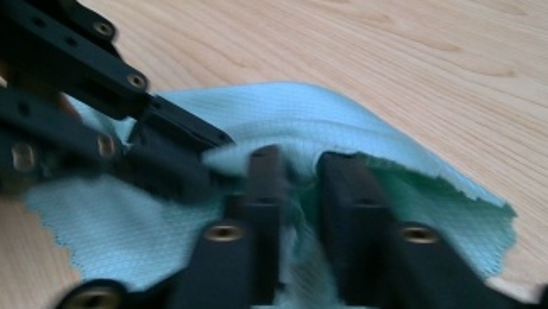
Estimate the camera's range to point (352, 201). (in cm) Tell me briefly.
Point (352, 201) has a depth from the camera of 7.7 centimeters.
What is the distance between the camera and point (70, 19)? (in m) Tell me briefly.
From the viewpoint of this photo, point (70, 19) is 0.108 meters away.
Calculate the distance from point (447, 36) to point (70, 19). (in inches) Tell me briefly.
The distance separating point (447, 36) and point (70, 19) is roughly 8.2 inches.
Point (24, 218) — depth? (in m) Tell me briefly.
Seen from the camera, point (24, 218) lies at a depth of 0.174 meters.
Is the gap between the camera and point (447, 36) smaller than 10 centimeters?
no
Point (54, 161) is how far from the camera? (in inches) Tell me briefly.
The distance between the lens and point (54, 161) is 3.5 inches.
